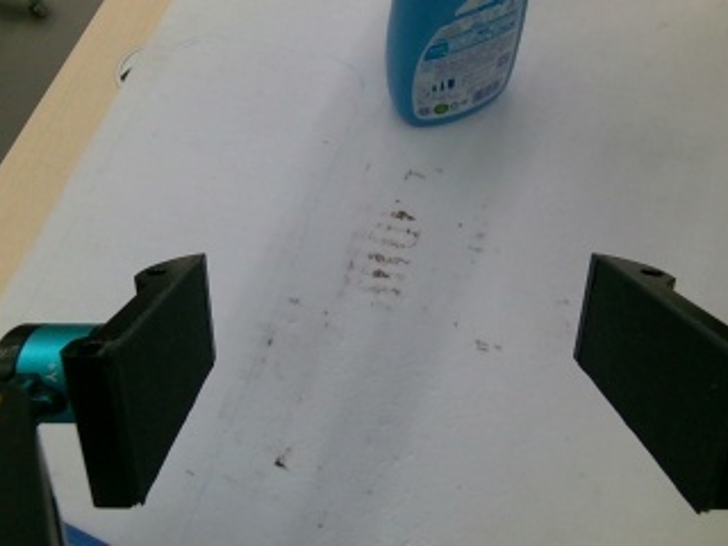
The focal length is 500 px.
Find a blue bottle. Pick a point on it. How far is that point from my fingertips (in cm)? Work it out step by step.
Where the fingertips would meet: pixel (394, 305), depth ~ 11.4 cm
Blue bottle: pixel (451, 37), depth ~ 29.7 cm
Forward = object depth - fingertip depth = 29.7 - 11.4 = 18.3 cm
Right of the fingertips ~ 5.0 cm
Down from the fingertips ~ -15.0 cm
Distance = sqrt(forward**2 + right**2 + down**2) = sqrt(18.3**2 + 5.0**2 + (-15.0)**2) = 24.2 cm
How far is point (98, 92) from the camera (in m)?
0.443
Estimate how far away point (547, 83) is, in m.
0.368
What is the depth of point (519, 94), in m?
0.368
